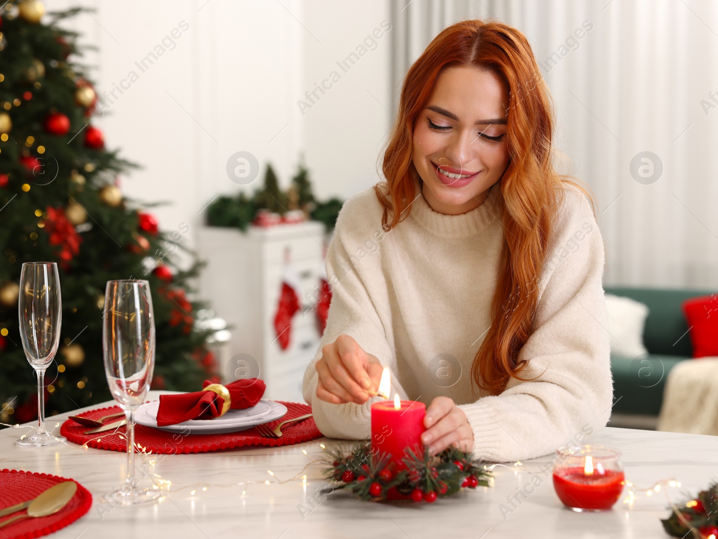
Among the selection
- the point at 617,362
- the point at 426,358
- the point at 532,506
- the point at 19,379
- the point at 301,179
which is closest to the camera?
the point at 532,506

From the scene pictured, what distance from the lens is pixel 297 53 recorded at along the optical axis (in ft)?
18.5

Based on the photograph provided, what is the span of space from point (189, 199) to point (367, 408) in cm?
356

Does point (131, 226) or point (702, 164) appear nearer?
point (131, 226)

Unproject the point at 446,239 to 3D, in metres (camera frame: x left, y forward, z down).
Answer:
(-0.18, 1.60, -0.06)

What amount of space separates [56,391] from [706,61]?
12.8 feet

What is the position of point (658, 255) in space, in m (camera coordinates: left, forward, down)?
(-1.80, 4.65, -0.08)

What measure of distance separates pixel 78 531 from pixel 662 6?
4613 millimetres

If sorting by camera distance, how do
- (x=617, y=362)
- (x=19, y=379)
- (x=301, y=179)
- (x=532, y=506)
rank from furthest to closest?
(x=301, y=179) → (x=617, y=362) → (x=19, y=379) → (x=532, y=506)

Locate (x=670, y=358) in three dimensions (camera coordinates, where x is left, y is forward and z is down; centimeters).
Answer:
(-163, 406, 47)

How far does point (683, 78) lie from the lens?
4510 mm

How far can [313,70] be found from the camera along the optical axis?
5.69m

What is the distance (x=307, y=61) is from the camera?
225 inches

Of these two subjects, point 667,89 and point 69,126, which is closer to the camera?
point 69,126

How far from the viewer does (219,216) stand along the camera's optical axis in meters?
4.70

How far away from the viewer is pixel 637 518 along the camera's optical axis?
872 millimetres

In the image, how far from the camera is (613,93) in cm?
471

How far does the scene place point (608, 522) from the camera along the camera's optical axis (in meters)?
0.86

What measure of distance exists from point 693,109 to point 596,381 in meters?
3.76

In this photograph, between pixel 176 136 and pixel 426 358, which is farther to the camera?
pixel 176 136

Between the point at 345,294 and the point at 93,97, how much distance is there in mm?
1648

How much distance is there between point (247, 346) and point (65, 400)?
2133mm

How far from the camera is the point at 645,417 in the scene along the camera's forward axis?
382cm
